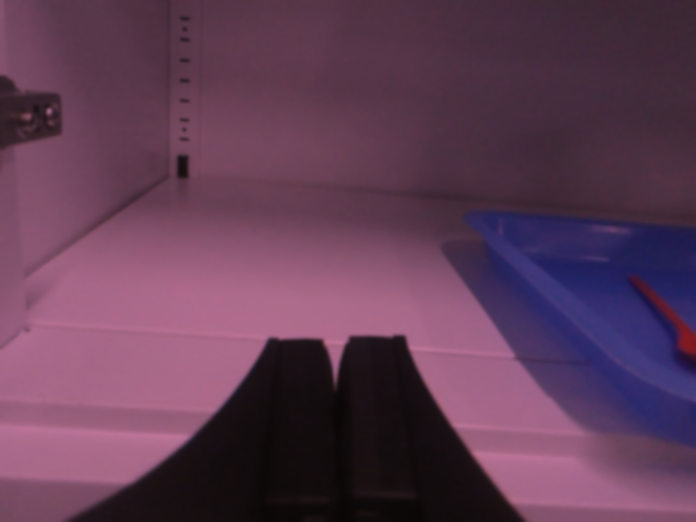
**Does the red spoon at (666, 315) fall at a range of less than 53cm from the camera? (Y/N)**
Y

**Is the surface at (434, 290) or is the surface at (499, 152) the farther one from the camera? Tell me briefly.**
The surface at (499, 152) is the farther one.

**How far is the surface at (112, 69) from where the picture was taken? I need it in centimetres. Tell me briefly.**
It's roughly 38.8cm from the lens.

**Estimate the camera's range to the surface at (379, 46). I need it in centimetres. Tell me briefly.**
54.5cm or so.

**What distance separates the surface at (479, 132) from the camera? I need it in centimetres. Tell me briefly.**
It's 57.2cm away.

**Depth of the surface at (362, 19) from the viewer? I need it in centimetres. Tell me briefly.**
The camera is 53.7cm from the surface at (362, 19).

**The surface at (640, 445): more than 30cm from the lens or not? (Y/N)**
N

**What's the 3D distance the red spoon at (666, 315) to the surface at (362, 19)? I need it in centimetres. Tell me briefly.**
They're about 38.5cm apart.

